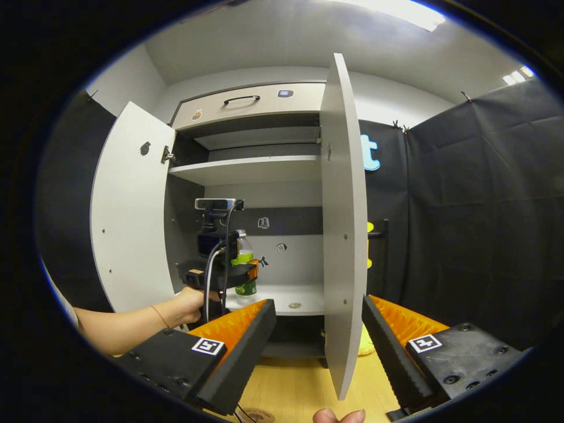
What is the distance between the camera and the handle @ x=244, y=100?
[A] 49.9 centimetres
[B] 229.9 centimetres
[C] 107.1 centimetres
A
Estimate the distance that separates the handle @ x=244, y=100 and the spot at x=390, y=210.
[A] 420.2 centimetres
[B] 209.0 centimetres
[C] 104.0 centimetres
C
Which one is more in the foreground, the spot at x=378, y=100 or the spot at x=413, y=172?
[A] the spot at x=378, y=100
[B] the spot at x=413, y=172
B
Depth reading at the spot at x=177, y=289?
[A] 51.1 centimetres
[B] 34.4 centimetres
A
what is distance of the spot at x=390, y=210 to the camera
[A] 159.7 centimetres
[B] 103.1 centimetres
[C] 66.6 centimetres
B
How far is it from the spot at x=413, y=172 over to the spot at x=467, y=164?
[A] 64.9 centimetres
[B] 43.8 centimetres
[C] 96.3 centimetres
B
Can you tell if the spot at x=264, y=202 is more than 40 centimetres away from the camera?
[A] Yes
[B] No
A
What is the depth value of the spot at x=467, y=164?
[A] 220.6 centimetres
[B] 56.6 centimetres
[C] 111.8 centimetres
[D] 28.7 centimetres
B
